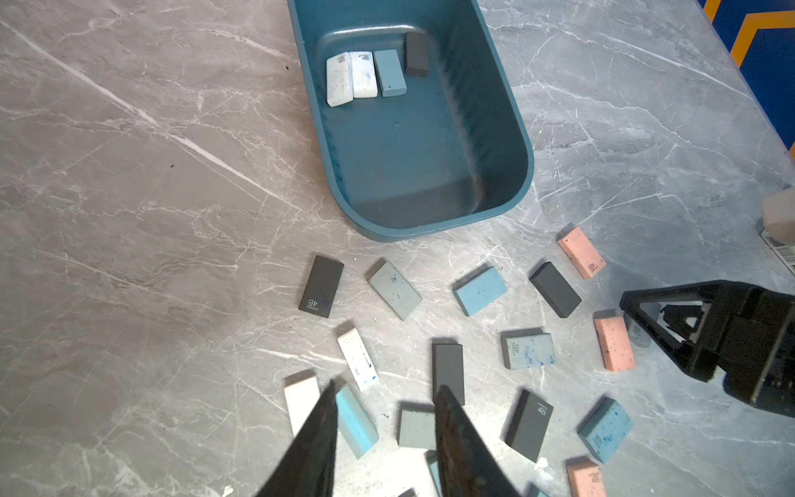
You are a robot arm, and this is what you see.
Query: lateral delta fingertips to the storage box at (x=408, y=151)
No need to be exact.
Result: 2 cm to the right
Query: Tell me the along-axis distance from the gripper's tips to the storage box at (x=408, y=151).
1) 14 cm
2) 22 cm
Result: 2)
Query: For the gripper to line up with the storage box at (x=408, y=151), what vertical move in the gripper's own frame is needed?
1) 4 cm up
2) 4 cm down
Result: 1)
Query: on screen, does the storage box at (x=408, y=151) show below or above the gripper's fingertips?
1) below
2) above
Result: 2)
